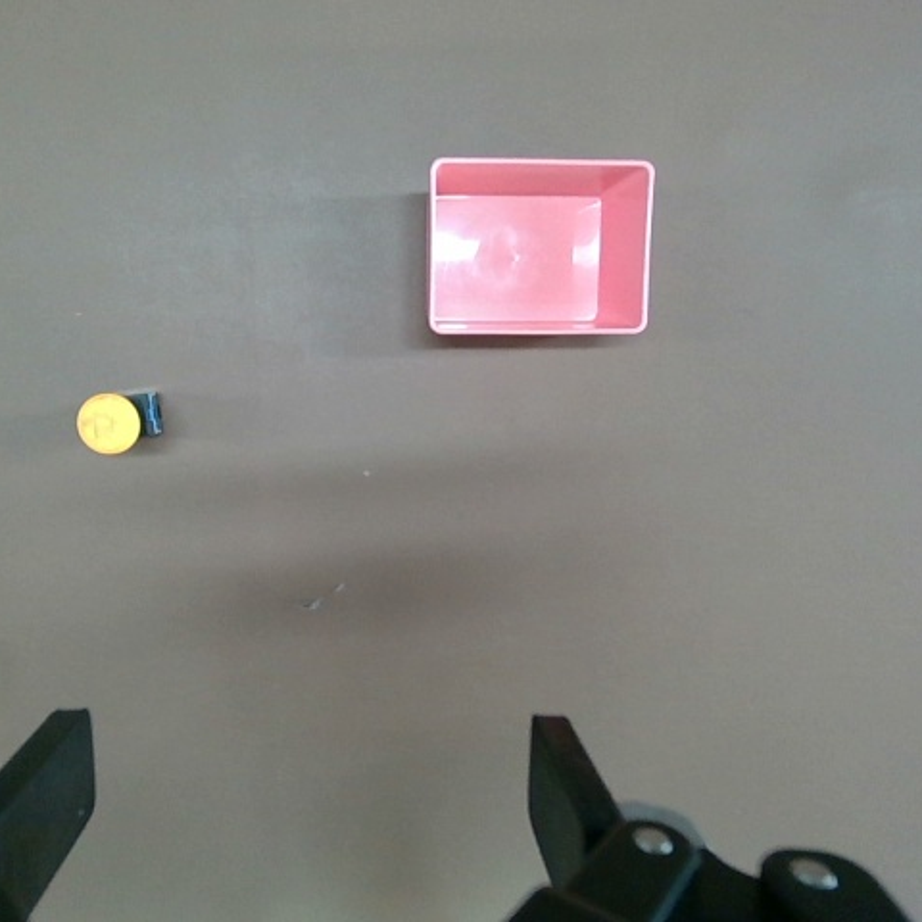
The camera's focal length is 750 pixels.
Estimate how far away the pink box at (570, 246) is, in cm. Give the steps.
True size ≈ 14.9 cm
Edge pixels: (431, 245), (648, 248)
Apparent size = √((648 - 431)² + (248 - 245)²) = 217 px
Distance = focal length × true size / apparent size = 750 × 14.9 / 217 = 51.5 cm
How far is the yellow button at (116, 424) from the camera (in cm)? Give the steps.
True size ≈ 3.9 cm
Edge pixels: (77, 424), (141, 424)
Apparent size = 141 - 77 = 64 px
Distance = focal length × true size / apparent size = 750 × 3.9 / 64 = 45.7 cm
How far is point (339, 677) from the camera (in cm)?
58.9
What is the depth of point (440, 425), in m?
0.56
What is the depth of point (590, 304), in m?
0.55
